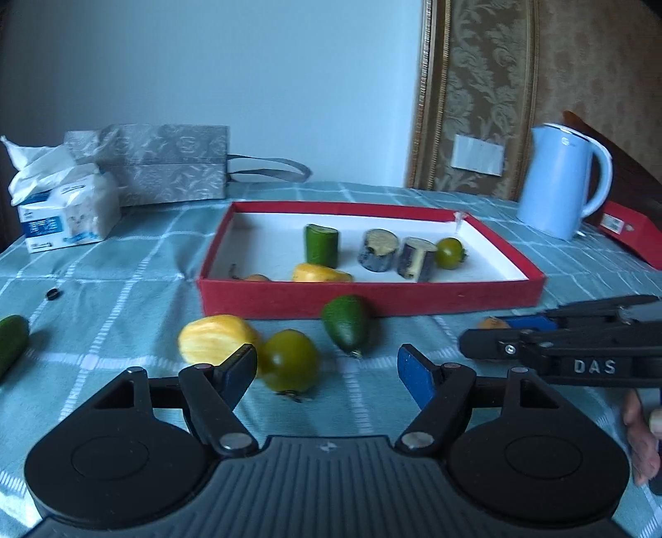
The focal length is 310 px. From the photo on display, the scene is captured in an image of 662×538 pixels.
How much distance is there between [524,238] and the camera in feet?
1.52

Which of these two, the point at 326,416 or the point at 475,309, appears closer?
the point at 326,416

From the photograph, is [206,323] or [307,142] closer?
[206,323]

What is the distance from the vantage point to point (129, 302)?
0.724 feet

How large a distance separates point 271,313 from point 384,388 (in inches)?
3.74

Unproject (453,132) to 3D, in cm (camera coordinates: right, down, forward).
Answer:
(32.3, -36.8, 68.8)

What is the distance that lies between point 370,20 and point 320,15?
5.04 inches

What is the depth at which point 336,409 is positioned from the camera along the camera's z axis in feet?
0.53

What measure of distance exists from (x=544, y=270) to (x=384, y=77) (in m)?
0.61

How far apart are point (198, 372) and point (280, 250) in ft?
0.78

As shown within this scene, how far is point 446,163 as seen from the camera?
72.6cm

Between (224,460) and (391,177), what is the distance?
2.671 feet

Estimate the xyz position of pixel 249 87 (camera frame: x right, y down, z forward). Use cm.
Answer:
(-18.7, -45.0, 62.7)

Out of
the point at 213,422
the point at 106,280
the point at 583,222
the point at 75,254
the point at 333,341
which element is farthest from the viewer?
the point at 583,222

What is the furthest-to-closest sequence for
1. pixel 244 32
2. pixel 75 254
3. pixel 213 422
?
pixel 244 32 > pixel 75 254 > pixel 213 422

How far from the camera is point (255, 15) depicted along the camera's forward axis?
20.87 inches

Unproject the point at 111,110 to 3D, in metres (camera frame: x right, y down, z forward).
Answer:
(-0.550, -0.420, 0.559)

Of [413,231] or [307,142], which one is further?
[307,142]

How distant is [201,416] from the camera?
6.7 centimetres

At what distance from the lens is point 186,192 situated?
0.42 metres

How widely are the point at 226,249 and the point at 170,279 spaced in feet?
0.22

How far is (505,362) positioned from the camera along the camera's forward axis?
196 mm

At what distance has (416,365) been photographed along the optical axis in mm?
115
